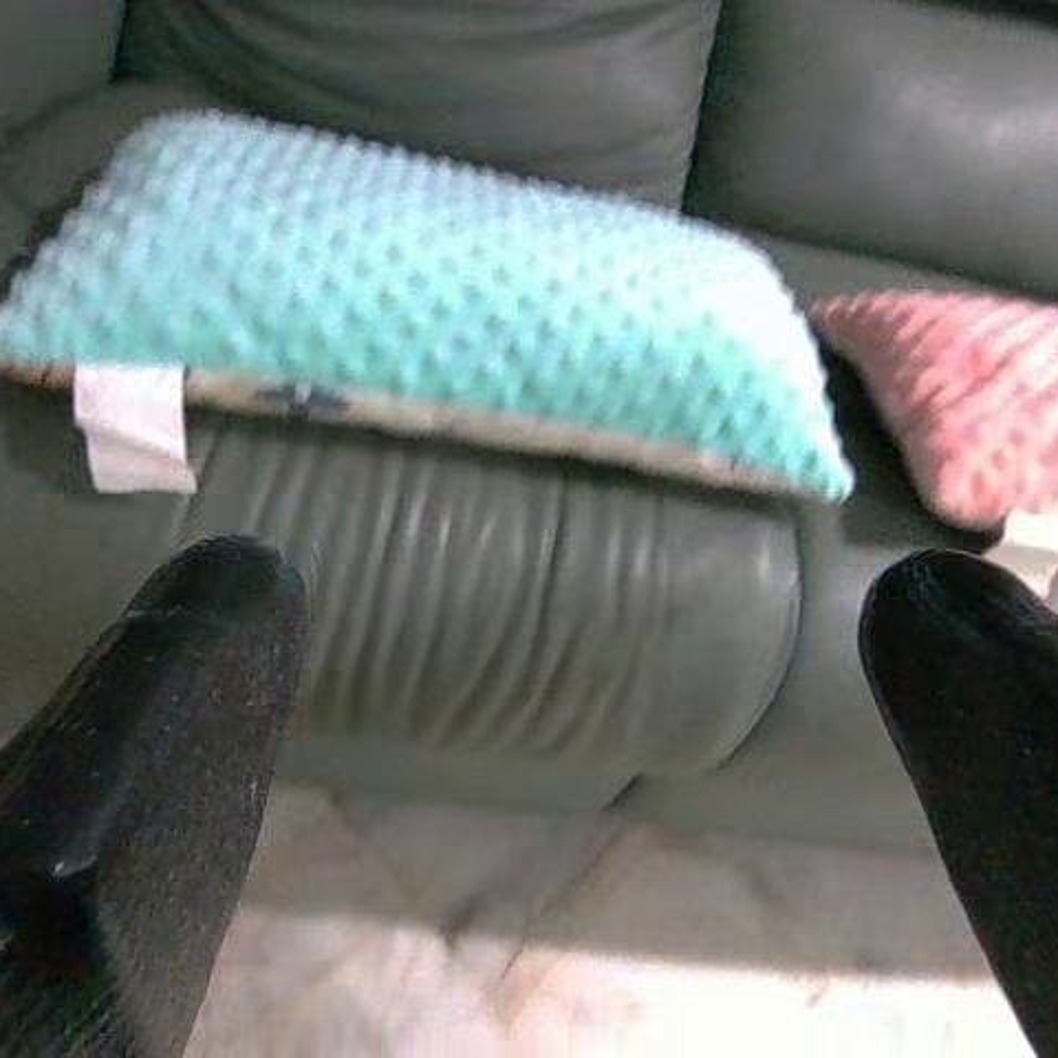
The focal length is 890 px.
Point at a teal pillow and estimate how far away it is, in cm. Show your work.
Pixel: (411, 300)
Opposite edges: (53, 236), (818, 353)
Size in pixels = √((818 - 53)² + (353 - 236)²) = 774 px
True size ≈ 39.9 cm
Depth = focal length · true size / size in pixels = 890 · 39.9 / 774 = 45.9 cm
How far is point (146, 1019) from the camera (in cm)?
6.5
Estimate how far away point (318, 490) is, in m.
0.441
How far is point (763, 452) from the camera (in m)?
0.467
